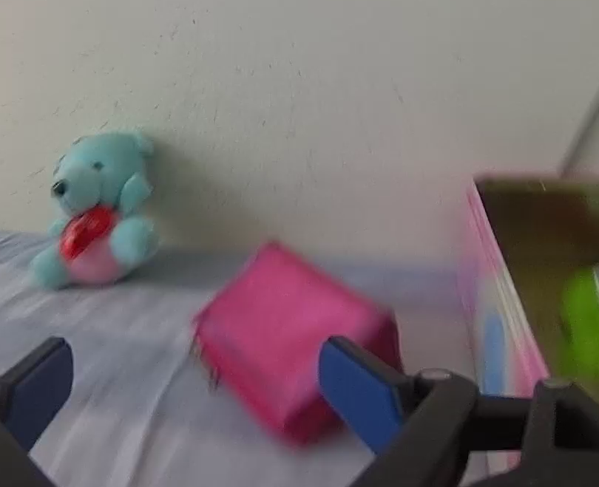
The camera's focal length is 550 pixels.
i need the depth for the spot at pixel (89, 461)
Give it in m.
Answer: 0.21 meters, roughly.
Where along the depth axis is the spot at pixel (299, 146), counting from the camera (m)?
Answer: 0.36 meters.
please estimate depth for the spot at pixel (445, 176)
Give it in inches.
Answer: I'd estimate 14 inches.
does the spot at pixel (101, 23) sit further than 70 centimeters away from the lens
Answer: nope
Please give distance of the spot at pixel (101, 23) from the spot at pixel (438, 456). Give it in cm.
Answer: About 36 centimeters apart.
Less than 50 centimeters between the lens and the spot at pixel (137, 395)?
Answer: yep
